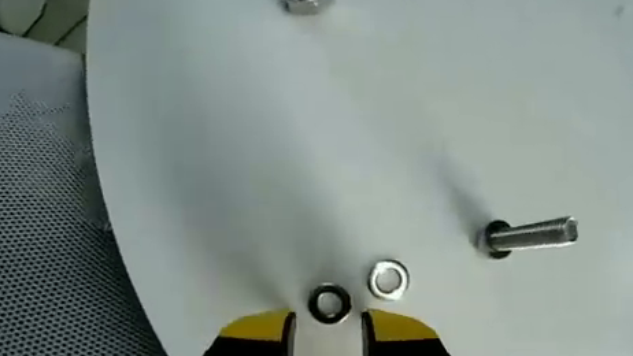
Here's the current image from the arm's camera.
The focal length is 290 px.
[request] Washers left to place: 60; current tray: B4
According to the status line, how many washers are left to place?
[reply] 60 washers
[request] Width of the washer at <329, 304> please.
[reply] 1.8 cm
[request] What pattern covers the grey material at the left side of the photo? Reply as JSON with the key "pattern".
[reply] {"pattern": "small dark dots in a mesh-like grid"}
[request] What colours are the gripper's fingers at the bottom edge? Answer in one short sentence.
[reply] They are yellow and black.
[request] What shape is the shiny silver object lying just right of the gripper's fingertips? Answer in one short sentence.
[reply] It is a flat ring with a round hole in the middle.
